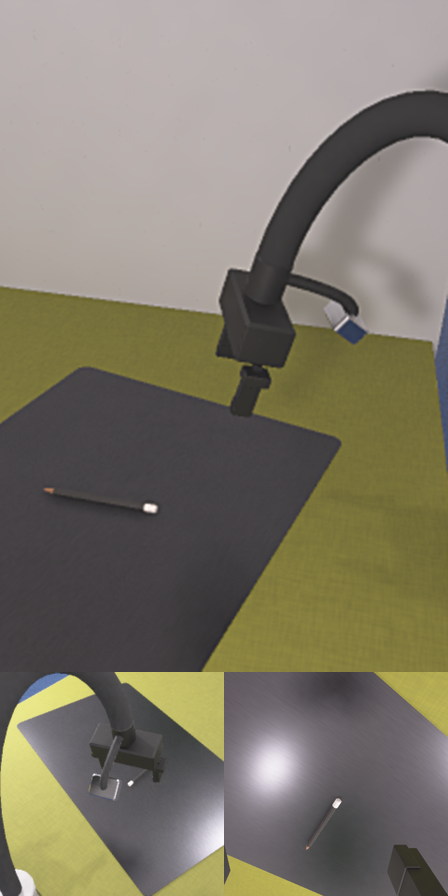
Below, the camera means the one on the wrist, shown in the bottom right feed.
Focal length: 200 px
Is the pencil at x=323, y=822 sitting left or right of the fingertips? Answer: I'm going with right.
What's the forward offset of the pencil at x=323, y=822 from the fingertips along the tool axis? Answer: The pencil at x=323, y=822: 171 millimetres.
